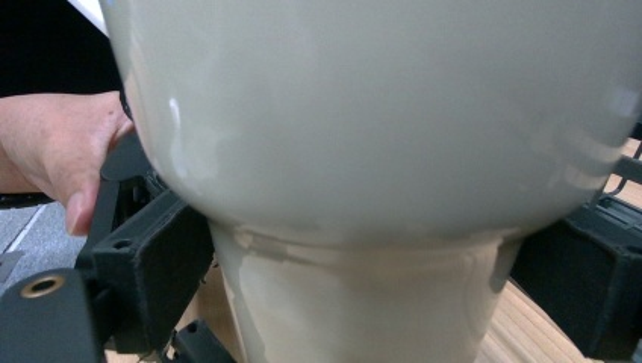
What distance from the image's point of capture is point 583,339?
0.212 ft

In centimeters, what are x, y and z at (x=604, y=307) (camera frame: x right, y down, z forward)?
(5.3, 2.3, 6.1)

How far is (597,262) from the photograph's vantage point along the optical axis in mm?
62

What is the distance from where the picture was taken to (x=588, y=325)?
0.064 metres

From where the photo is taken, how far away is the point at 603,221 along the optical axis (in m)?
0.068

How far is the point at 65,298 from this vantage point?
55 mm

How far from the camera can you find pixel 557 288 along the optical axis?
0.071 meters

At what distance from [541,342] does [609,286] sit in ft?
0.512

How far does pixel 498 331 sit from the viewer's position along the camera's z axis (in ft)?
0.613

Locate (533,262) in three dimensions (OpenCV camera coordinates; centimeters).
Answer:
(5.0, 1.9, 7.7)

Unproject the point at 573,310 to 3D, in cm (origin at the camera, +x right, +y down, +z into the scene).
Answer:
(5.2, 2.7, 6.7)

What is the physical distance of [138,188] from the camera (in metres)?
0.136

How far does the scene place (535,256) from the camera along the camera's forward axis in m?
0.077

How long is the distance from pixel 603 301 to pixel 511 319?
15.8 cm
